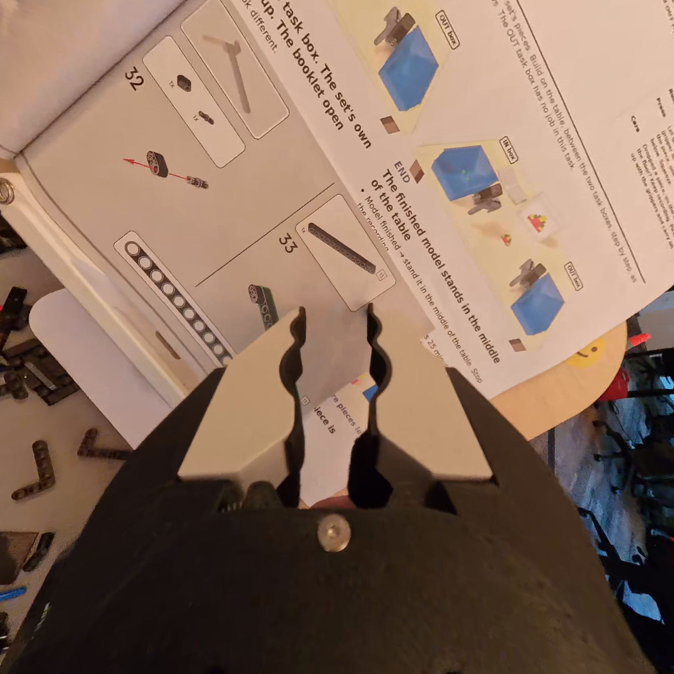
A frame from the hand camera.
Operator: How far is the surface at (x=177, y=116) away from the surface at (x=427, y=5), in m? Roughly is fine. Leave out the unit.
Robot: 0.12
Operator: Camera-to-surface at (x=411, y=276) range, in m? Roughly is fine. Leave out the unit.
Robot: 0.15
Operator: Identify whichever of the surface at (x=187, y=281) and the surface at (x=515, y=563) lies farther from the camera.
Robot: surface at (x=187, y=281)
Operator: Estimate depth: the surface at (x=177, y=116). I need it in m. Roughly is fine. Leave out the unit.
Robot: 0.13
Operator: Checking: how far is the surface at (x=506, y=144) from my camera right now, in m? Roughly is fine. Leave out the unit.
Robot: 0.14
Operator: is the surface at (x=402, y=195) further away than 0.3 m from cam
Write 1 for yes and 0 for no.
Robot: 0
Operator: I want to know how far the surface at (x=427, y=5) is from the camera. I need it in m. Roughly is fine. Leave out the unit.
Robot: 0.13
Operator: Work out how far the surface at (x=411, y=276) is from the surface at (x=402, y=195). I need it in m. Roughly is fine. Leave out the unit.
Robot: 0.04
